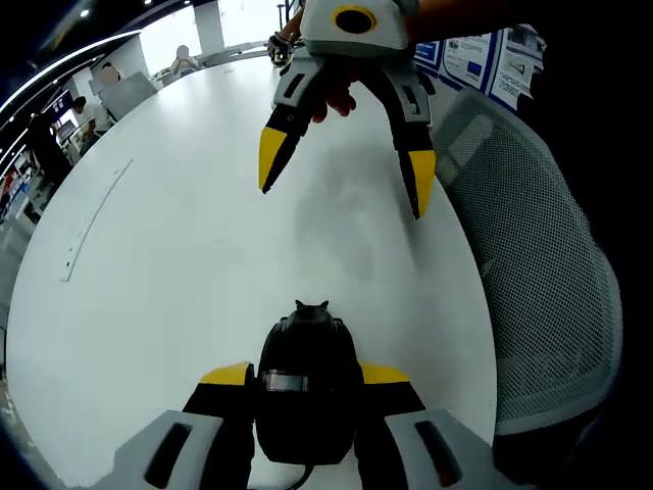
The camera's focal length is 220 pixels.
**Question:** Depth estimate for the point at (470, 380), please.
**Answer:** 0.132 m

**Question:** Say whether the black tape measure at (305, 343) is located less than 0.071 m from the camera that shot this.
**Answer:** no

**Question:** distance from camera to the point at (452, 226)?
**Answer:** 0.210 m

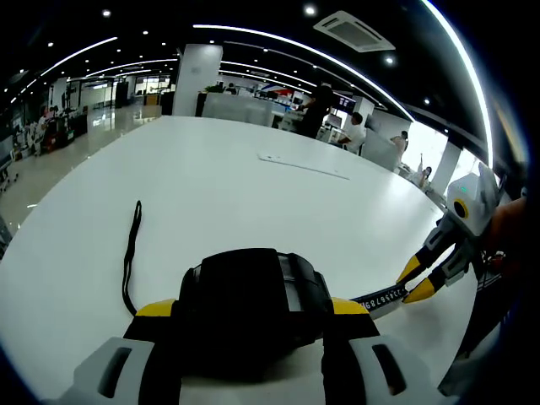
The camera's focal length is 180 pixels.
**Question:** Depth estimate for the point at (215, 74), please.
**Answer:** 3.632 m

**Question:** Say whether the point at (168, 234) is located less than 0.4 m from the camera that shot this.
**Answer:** yes

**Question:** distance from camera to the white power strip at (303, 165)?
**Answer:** 0.436 m

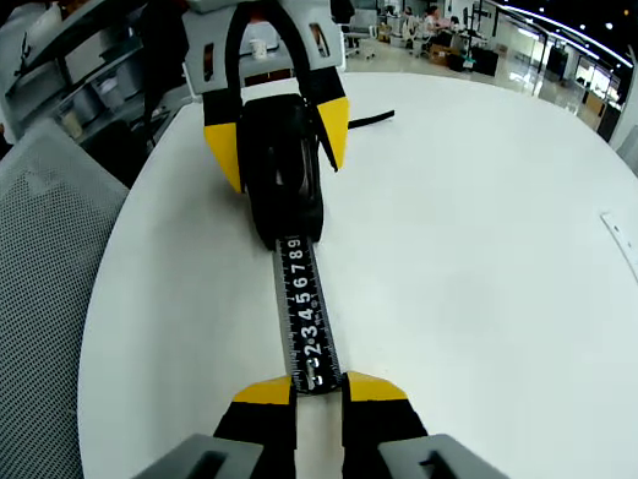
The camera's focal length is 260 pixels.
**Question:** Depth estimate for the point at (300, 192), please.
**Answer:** 0.151 m

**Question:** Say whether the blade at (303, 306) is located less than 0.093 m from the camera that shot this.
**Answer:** no

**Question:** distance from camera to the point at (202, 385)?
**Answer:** 0.120 m

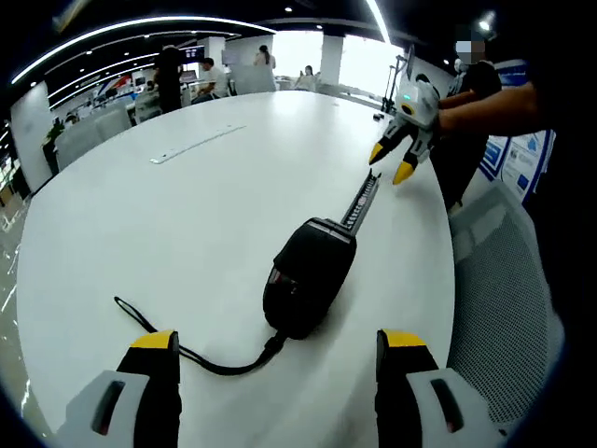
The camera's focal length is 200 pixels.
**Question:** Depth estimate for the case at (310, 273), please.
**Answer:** 0.122 m

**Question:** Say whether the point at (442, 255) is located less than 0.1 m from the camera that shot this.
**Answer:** no

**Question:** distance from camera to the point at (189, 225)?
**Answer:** 0.236 m

